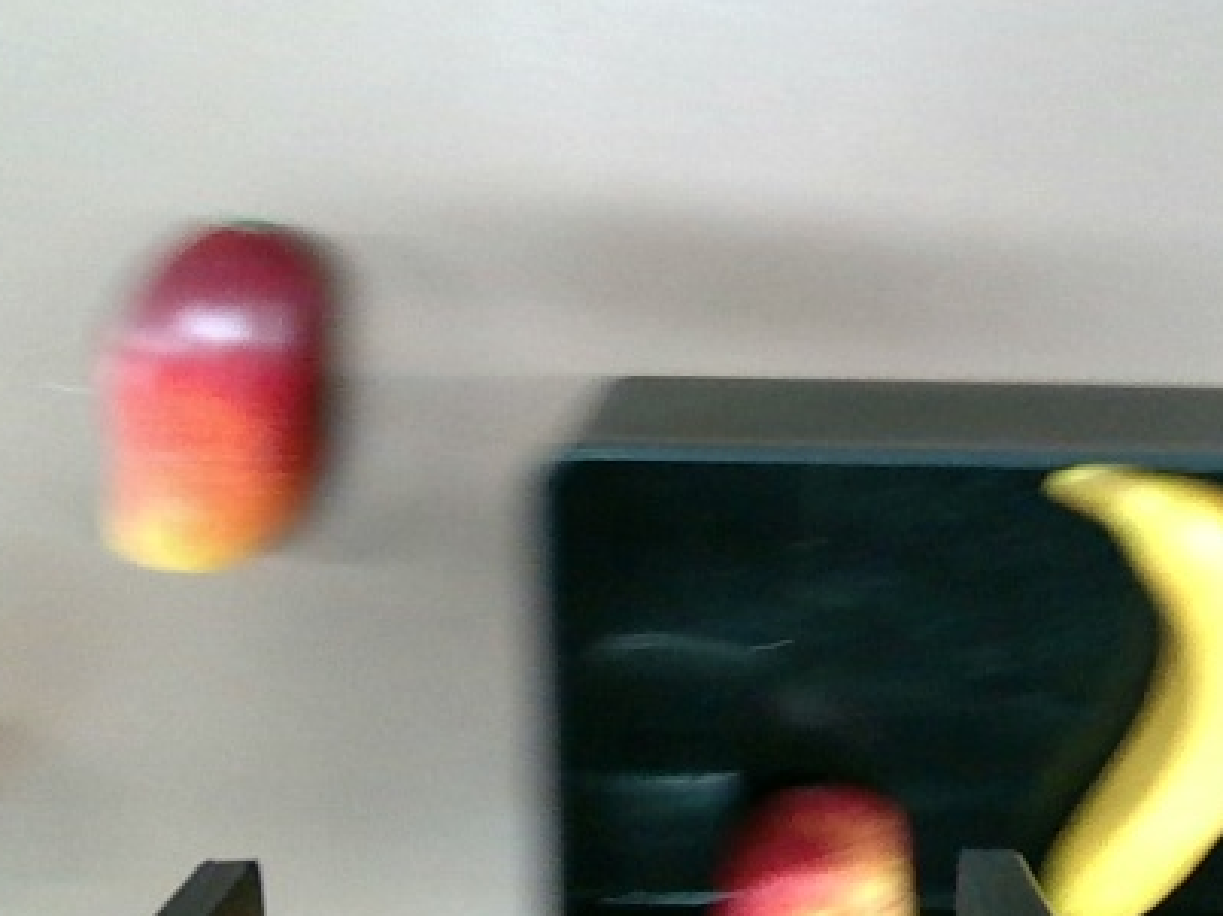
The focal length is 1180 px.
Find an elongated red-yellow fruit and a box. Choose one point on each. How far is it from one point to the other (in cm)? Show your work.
Elongated red-yellow fruit: pixel (210, 398), depth ≈ 35.6 cm
Box: pixel (987, 420), depth ≈ 36.4 cm
Gap across the image ≈ 23.8 cm
Depth gap = 36.4 − 35.6 = 0.8 cm
Straight-line distance = √(gap across the image² + depth gap²) = √(23.8² + 0.8²) = 23.8 cm
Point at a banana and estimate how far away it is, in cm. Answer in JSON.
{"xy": [1188, 699], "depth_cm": 39.9}
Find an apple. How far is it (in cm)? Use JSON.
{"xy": [811, 896], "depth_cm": 40.8}
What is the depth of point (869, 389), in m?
0.405
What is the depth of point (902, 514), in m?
0.427
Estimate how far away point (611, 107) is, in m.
0.381
